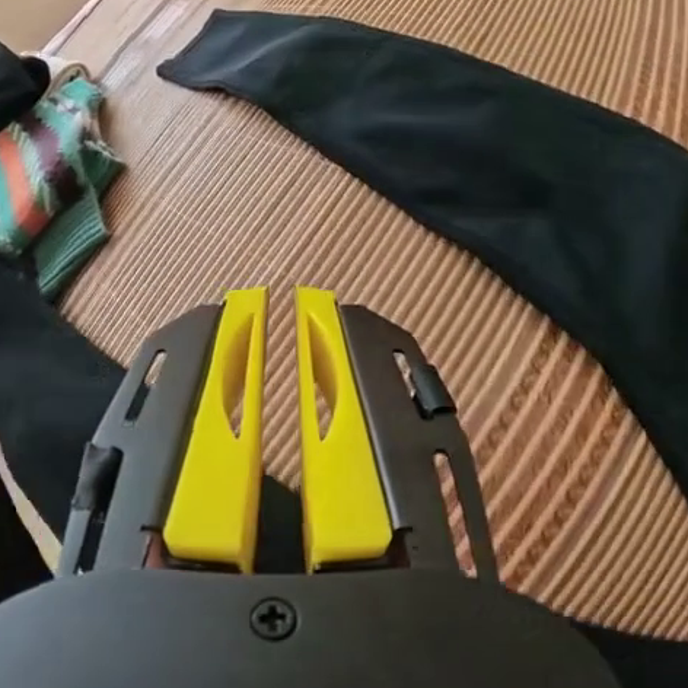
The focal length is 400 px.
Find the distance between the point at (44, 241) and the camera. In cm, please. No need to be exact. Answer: approx. 29 cm
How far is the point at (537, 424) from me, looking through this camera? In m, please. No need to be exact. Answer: approx. 0.18 m
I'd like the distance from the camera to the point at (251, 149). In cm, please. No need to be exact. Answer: approx. 28 cm
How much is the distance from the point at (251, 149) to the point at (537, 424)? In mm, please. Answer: approx. 263 mm
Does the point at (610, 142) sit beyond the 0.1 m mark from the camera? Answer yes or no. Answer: yes
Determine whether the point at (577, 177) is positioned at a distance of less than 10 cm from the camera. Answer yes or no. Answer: no
